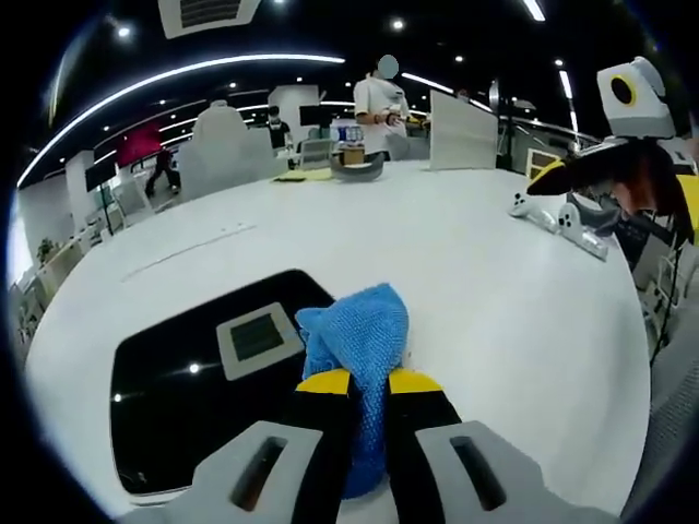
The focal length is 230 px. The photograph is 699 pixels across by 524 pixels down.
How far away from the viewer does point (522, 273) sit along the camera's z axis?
22.0 cm

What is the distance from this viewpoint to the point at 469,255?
0.842 ft

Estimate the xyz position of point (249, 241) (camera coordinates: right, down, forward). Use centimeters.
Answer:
(-16.7, -3.8, 31.5)

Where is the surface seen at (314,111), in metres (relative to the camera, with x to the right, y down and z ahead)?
(-0.822, -2.683, 3.289)

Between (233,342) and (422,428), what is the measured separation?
145 millimetres

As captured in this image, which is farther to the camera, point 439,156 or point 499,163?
point 499,163

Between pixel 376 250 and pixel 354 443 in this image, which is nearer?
pixel 354 443

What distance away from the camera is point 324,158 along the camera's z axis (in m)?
3.001

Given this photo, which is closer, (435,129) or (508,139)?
(435,129)

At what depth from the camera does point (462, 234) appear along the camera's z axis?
1.026 ft

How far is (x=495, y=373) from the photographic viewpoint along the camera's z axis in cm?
12.3

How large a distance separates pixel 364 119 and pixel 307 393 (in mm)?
1552

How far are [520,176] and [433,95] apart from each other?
761 mm

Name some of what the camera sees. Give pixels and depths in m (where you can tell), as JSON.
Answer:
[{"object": "glossy black mirror", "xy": [180, 403]}, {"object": "smooth white worktop", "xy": [459, 274], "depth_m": 0.224}, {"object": "blue cloth", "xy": [360, 338], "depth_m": 0.114}]

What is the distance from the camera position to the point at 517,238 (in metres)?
0.300

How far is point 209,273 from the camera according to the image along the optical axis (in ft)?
0.793

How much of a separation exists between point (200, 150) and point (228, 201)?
1.474ft

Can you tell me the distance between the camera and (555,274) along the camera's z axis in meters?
0.212
